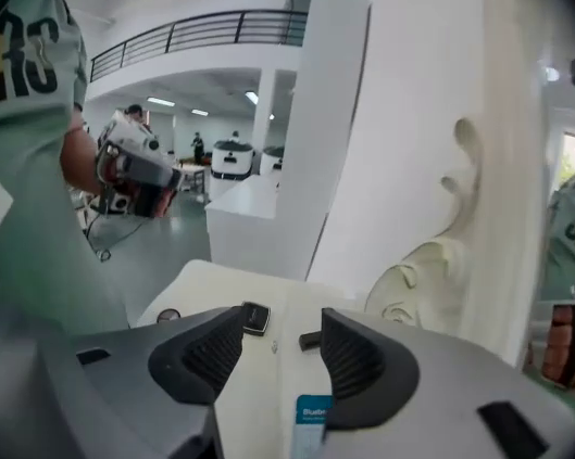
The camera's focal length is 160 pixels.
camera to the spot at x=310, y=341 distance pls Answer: The spot at x=310, y=341 sits 20.9 cm from the camera.
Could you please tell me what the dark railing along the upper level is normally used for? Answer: Preventing people from falling
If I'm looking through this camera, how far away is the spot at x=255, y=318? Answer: In camera coordinates, the spot at x=255, y=318 has a depth of 30.8 cm.
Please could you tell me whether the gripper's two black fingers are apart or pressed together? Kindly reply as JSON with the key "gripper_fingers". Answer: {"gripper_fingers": "apart"}
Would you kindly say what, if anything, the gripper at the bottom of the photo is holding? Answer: The gripper doesn't appear to be holding anything.
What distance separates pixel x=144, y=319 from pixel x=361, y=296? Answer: A string stretched from pixel x=144, y=319 to pixel x=361, y=296 would measure 44.5 cm.
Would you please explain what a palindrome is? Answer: A palindrome is a word or phrase that reads the same forwards and backwards, such as "level".
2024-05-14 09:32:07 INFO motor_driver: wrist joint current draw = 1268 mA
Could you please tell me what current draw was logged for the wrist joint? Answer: 1268 mA
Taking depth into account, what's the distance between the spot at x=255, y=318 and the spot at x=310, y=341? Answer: distance from the spot at x=255, y=318 to the spot at x=310, y=341 is roughly 14.1 cm
